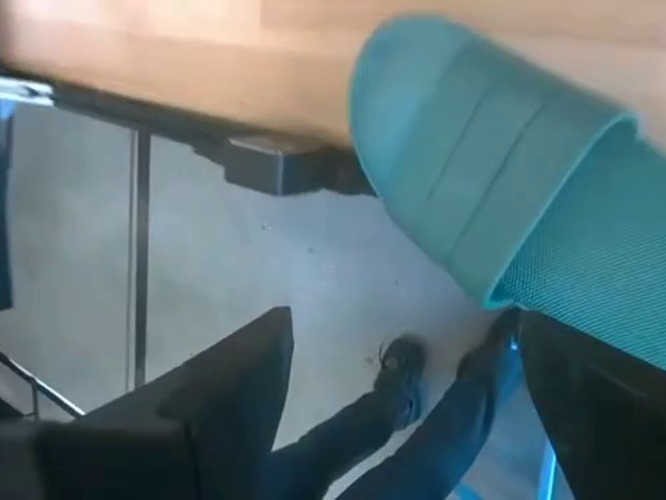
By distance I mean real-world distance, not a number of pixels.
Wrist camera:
direct distance point column 471, row 135–point column 583, row 34 - 8.3 centimetres.
point column 595, row 167 depth estimate - 18.0 centimetres.
point column 110, row 75 depth estimate - 40.5 centimetres.
point column 583, row 34 distance from lens - 20.8 centimetres.
point column 663, row 242 depth from viewpoint - 16.8 centimetres.
